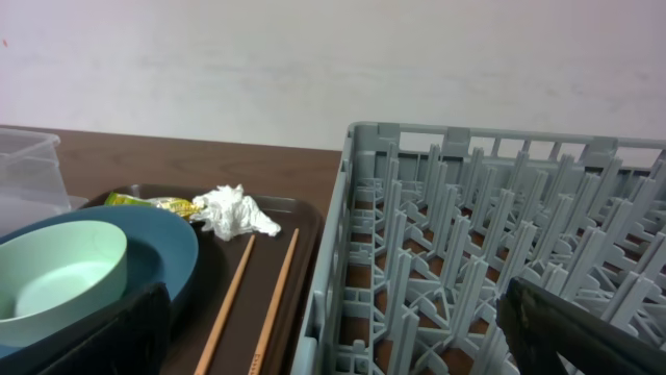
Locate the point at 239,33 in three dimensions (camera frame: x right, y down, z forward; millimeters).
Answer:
(-147, -248, 549)

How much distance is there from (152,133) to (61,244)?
0.385 meters

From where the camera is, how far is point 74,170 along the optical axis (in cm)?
53.7

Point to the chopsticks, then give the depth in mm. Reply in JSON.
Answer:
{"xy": [274, 303], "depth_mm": 305}

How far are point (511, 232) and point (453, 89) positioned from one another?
26.1 cm

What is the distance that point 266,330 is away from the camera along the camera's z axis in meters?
0.279

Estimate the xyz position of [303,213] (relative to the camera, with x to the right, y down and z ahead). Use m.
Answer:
(-0.034, 0.035, 0.435)

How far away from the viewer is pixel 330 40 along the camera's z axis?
1.752 ft

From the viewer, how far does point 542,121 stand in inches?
21.48

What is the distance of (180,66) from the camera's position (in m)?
0.591

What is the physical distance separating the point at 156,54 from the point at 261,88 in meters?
0.194

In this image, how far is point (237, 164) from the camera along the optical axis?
56.9cm

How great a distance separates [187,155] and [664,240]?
62.7cm

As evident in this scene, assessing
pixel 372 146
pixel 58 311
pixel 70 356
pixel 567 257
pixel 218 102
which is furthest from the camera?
pixel 218 102

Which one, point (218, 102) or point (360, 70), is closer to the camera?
point (360, 70)

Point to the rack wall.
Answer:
[343, 261]

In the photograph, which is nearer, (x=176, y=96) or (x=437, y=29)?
(x=437, y=29)

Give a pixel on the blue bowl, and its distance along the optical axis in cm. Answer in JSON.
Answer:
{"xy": [157, 250], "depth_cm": 35.1}

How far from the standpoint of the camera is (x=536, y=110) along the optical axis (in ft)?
1.769

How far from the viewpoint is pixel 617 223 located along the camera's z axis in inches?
14.20
